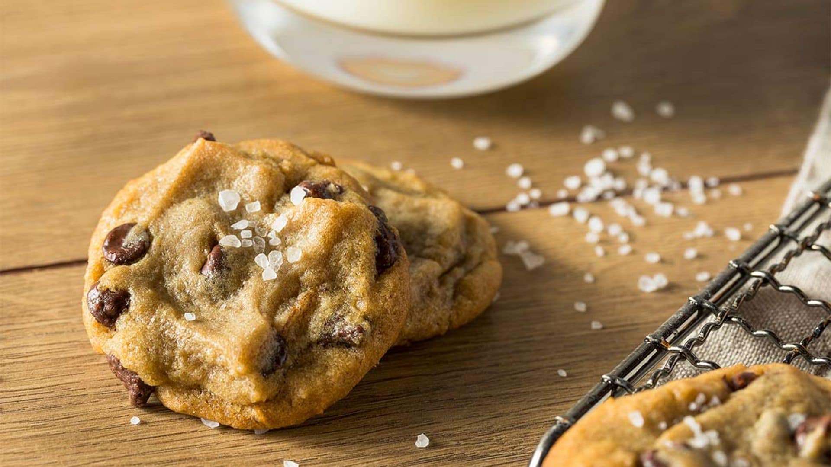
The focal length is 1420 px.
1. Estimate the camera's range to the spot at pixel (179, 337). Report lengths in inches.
11.0 inches
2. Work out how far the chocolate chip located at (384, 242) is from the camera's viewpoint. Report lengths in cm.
29.1 centimetres
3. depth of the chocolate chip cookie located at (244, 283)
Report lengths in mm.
288 millimetres
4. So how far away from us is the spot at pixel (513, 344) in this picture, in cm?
31.9 centimetres
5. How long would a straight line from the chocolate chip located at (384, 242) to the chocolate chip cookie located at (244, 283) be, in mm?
30 millimetres
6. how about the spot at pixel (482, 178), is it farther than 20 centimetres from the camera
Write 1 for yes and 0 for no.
1
